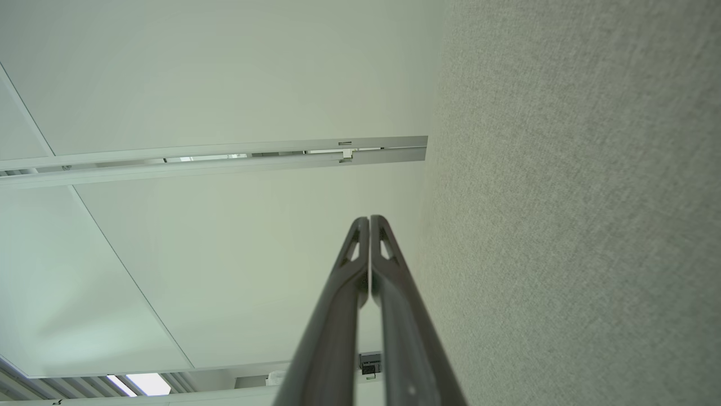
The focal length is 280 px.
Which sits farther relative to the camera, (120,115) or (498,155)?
(120,115)

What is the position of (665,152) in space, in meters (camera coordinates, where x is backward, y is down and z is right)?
(-0.100, -0.019, 0.117)

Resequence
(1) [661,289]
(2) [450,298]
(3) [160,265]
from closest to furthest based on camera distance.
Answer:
(1) [661,289] < (2) [450,298] < (3) [160,265]

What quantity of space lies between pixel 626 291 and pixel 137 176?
3.158ft

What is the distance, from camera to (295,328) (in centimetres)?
114.0

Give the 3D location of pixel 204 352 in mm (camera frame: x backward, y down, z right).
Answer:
(-1186, 654, -663)

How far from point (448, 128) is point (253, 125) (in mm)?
575

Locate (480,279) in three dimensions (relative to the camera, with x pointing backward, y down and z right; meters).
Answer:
(-0.244, 0.069, 0.108)

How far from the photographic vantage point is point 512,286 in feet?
0.652

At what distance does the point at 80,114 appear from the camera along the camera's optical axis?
677mm

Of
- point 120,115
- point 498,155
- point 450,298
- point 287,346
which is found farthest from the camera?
point 287,346

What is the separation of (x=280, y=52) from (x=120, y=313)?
1.090 m

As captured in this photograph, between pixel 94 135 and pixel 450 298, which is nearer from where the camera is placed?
pixel 450 298

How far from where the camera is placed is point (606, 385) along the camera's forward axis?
0.425ft

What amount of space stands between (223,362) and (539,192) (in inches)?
57.76

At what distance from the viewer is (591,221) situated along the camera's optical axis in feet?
0.439

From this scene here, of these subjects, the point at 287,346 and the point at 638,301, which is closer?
the point at 638,301

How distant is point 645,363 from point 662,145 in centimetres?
9.1

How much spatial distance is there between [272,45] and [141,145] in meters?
0.443

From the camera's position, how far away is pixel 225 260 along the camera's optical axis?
3.065 feet

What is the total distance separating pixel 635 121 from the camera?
0.361 feet

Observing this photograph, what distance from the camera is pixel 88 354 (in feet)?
3.639

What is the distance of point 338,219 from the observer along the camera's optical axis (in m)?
0.883
